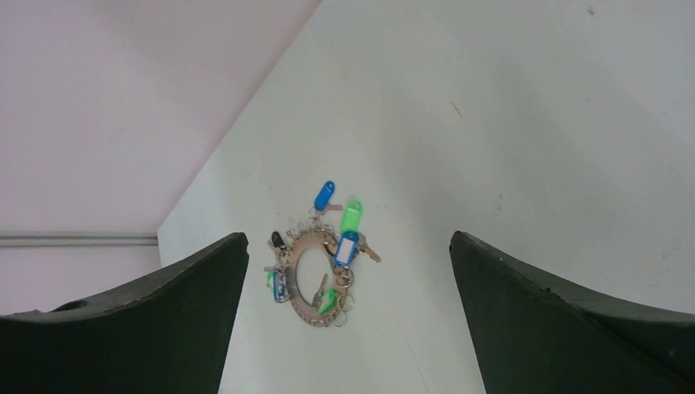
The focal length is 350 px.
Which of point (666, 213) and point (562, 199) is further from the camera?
point (562, 199)

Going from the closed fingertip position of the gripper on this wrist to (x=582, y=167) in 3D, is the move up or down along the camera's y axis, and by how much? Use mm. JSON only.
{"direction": "up", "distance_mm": 44}

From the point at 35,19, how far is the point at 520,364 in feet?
2.112

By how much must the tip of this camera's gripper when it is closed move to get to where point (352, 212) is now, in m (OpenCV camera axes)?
(0.004, 0.001, 0.314)

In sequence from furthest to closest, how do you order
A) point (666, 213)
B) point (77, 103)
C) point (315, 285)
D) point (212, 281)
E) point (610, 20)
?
1. point (77, 103)
2. point (315, 285)
3. point (610, 20)
4. point (666, 213)
5. point (212, 281)

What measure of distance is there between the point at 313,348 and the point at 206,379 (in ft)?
1.411

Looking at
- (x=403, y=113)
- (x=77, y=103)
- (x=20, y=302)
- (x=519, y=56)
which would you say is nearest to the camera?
(x=519, y=56)

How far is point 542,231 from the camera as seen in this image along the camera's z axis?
31.3 cm

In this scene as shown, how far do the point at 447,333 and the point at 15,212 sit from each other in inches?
35.48

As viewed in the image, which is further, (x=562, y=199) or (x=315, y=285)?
(x=315, y=285)

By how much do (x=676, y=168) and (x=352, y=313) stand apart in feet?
1.169

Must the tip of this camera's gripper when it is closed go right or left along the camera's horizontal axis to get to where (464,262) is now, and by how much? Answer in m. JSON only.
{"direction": "right", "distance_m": 0.043}

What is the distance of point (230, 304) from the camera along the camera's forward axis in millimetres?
128

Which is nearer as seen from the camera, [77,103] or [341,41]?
[341,41]

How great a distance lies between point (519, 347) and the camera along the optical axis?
91 mm

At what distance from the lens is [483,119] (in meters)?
0.359

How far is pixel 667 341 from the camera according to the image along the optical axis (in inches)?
1.92

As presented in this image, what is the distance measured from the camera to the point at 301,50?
0.586m

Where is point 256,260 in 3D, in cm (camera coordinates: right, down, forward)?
(-16.5, 10.9, 62.0)

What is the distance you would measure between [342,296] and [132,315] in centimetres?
41.4

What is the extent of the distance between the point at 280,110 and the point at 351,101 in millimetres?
172

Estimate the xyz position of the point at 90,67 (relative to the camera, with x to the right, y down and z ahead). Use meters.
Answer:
(-0.397, -0.200, 0.533)

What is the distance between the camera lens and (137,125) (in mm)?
656

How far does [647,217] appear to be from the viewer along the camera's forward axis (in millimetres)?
264

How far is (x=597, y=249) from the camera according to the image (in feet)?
0.930

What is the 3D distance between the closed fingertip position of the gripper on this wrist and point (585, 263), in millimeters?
242

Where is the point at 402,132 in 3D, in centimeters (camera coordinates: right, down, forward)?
(6.3, -8.0, 42.8)
